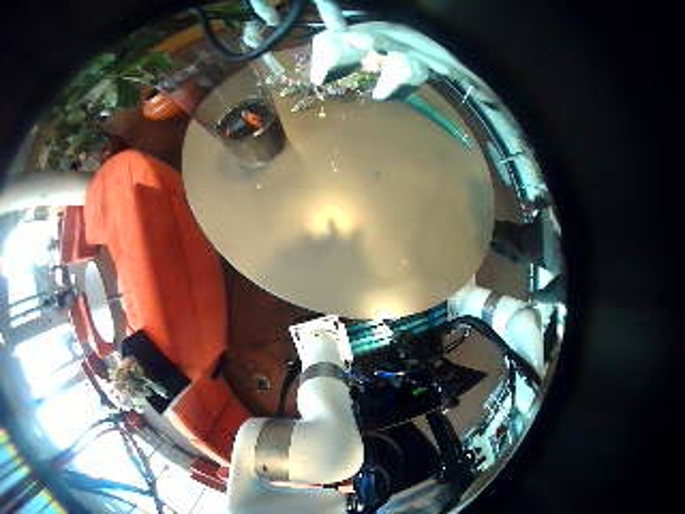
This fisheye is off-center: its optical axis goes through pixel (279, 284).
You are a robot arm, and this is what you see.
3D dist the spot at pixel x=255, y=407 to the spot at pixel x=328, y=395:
156.2 cm
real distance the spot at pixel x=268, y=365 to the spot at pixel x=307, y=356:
99.3 cm
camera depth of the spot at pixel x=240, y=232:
32.4 cm
